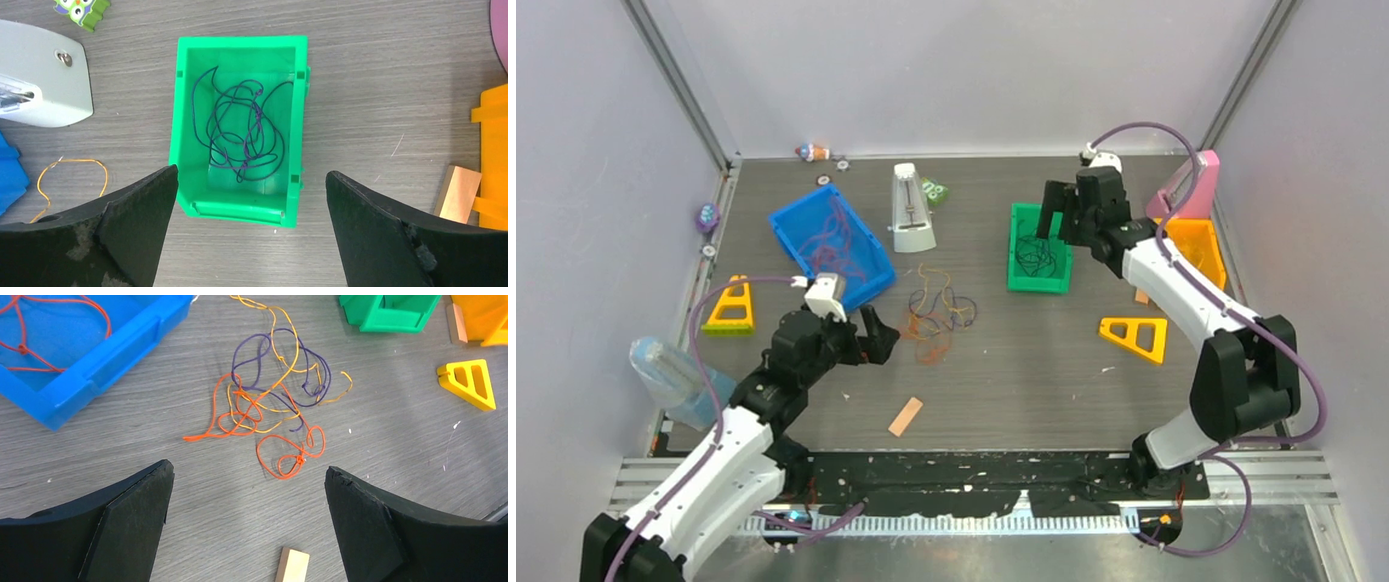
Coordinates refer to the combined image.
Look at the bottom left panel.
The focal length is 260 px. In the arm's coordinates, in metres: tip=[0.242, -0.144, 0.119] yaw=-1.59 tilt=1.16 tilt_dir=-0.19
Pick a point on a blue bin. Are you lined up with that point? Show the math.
Blue bin: pixel (119, 360)
Going straight down, the gripper lands at: (206, 485)
Error right in the picture ≈ -0.083 m
Error up in the picture ≈ 0.087 m
Picture right, in the arm's axes = (cos(yaw), sin(yaw)) = (cos(-1.59), sin(-1.59)) = (-0.019, -1.000)
Picture up, in the arm's axes = (-sin(yaw), cos(yaw)) = (1.000, -0.019)
Move = error right * picture right + error up * picture up = -0.083 * (-0.019, -1.000) + 0.087 * (1.000, -0.019) = (0.089, 0.081) m
Target = tip + move = (0.242, -0.144) + (0.089, 0.081) = (0.331, -0.063) m
Length of the move = sqrt(0.089^2 + 0.081^2) = 0.120 m
Lined up (within 0.02 m)? 0.120 >= 0.02, so no
